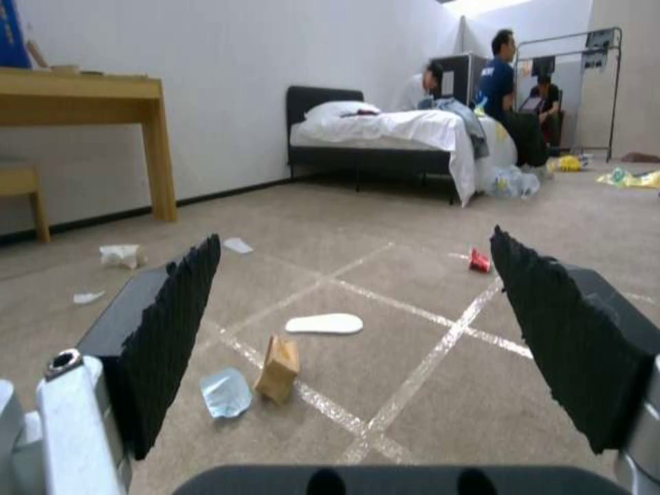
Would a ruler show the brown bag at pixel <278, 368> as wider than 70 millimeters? Yes.
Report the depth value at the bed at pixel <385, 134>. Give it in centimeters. 295.7 centimeters.
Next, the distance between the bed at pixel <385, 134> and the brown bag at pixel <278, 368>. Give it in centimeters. 241.6 centimeters.
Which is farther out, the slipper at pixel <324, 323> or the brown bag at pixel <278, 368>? The slipper.
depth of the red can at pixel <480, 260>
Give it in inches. 59.8 inches.
